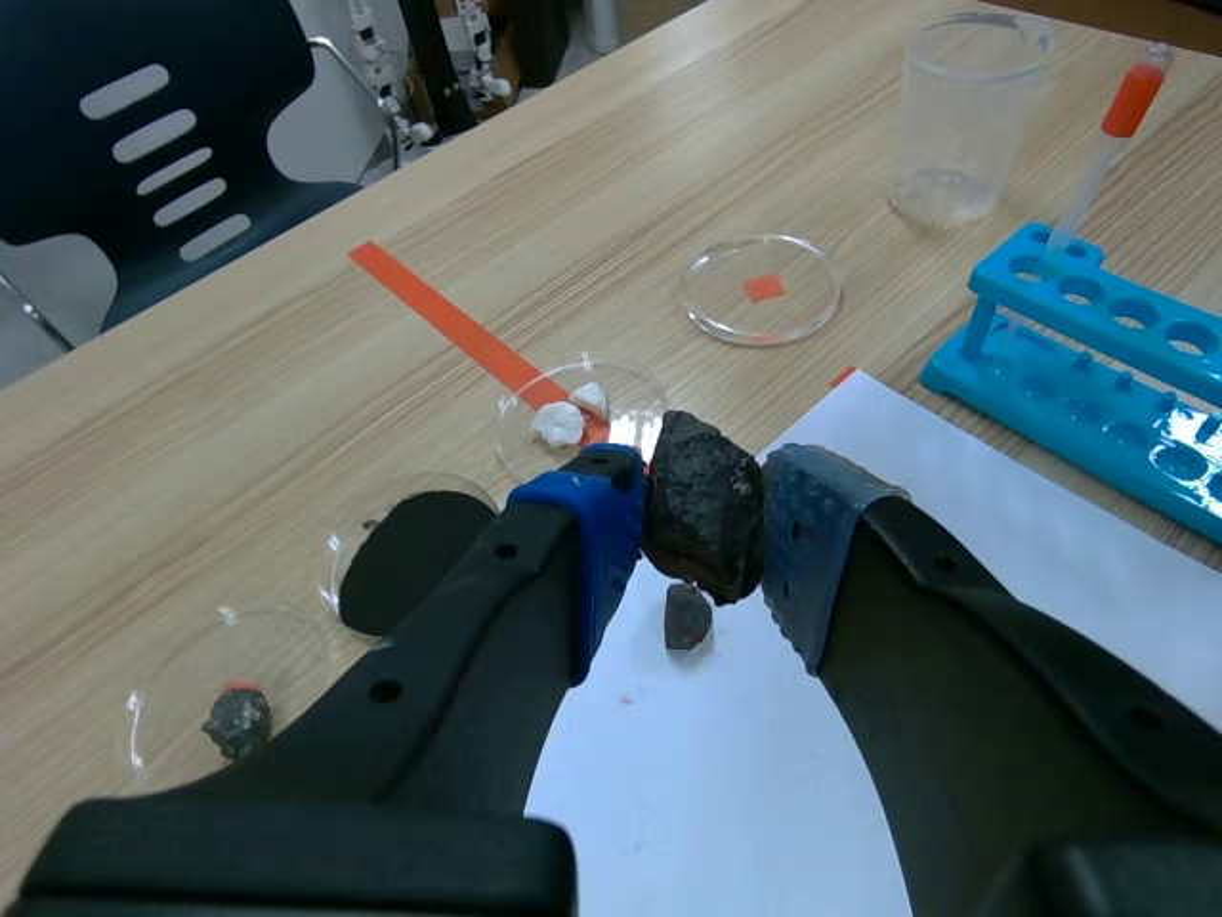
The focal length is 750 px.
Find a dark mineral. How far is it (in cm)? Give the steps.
Pixel: (707, 486)
Edge pixels: (646, 506), (762, 510)
Size in the image = √((762 − 646)² + (510 − 506)²) = 116 px
Physical size ≈ 2.3 cm
Distance = focal length × physical size / size in the image = 750 × 2.3 / 116 = 14.9 cm
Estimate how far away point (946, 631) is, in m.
0.09
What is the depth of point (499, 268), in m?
0.46
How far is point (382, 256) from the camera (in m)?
0.49
